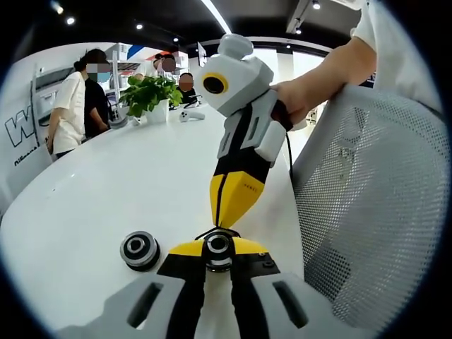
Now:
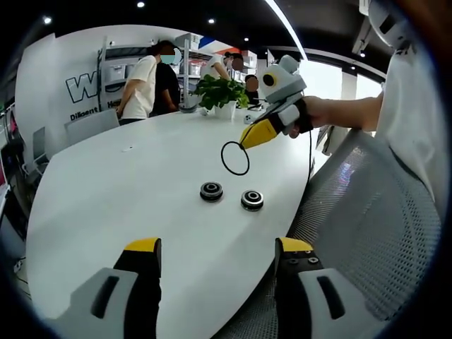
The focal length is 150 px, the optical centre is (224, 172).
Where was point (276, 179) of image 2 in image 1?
hidden
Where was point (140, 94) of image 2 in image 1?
[65, 122]
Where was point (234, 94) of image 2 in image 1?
[164, 92]
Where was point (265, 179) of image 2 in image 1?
hidden
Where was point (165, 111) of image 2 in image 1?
[96, 132]
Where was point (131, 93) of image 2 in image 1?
[56, 124]
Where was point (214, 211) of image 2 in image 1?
hidden
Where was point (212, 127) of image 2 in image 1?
[143, 136]
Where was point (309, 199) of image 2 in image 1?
[305, 202]
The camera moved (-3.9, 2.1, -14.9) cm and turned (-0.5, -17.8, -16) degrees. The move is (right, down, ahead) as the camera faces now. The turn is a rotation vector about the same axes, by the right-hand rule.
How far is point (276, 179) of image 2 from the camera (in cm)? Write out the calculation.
In image 1: hidden, so can't triangulate
Depth ≈ 35.7 cm
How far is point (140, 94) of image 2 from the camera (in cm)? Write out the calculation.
In image 1: (65, 122)
Lens distortion: too large to triangulate
Depth ≈ 92.0 cm
